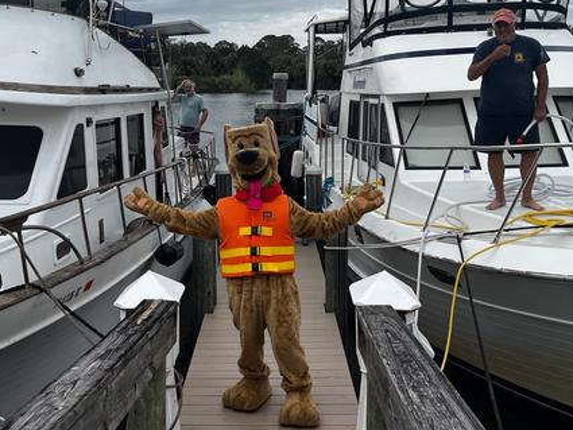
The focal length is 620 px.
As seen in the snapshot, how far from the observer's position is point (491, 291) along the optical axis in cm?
484

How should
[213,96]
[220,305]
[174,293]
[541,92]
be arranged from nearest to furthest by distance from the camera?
[174,293] → [541,92] → [220,305] → [213,96]

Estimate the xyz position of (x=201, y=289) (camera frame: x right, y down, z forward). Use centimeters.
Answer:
(-85, 73, 621)

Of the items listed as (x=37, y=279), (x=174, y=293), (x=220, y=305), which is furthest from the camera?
(x=220, y=305)

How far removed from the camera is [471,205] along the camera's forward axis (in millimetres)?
5378

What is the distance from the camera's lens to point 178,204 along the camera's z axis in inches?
319

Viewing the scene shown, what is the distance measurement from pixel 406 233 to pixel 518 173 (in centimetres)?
141

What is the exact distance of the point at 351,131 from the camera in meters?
9.39

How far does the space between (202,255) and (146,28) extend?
12.4ft

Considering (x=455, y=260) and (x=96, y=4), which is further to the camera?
(x=96, y=4)

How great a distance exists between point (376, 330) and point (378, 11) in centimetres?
600

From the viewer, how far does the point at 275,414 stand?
159 inches

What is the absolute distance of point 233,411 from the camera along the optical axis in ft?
13.4

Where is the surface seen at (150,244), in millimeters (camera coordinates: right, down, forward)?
(-1404, 303, 6360)

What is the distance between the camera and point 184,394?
4430 mm

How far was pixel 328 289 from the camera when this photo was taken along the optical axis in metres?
6.42

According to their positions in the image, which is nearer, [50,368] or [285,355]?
[285,355]

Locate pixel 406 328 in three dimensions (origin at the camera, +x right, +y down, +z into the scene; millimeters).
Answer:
(580, 546, 3136)

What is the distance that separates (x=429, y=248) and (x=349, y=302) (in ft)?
7.01

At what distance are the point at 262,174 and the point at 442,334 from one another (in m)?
3.05

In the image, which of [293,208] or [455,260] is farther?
[455,260]

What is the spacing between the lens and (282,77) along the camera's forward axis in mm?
14880

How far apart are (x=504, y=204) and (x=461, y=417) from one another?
329 centimetres
